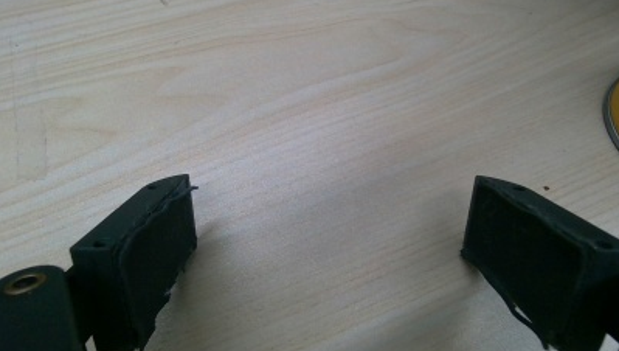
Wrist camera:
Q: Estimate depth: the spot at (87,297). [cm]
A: Approximately 6.0 cm
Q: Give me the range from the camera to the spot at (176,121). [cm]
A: Approximately 12.4 cm
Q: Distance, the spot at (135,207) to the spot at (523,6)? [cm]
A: Approximately 18.4 cm
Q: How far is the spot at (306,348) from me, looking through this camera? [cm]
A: Approximately 8.9 cm
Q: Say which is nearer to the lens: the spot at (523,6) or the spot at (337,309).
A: The spot at (337,309)
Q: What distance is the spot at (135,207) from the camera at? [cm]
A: Approximately 7.3 cm
